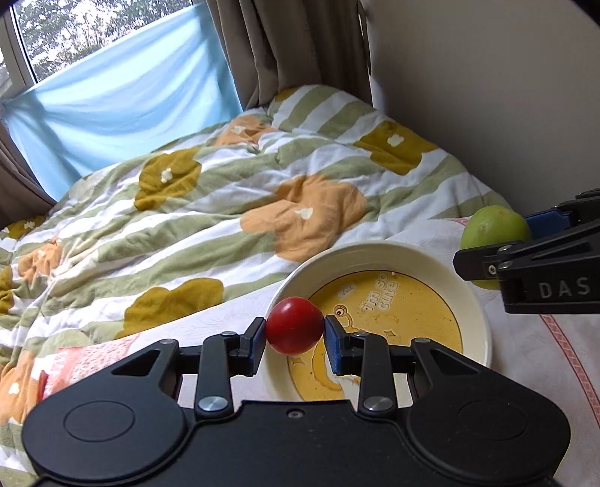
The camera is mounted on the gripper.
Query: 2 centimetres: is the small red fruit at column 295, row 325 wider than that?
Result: Yes.
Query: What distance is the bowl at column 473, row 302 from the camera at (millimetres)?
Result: The camera is 210 millimetres from the bowl at column 473, row 302.
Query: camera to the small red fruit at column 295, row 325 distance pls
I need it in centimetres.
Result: I'd estimate 13.8 centimetres.
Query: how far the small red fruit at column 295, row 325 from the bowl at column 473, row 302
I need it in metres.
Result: About 0.174 metres apart.
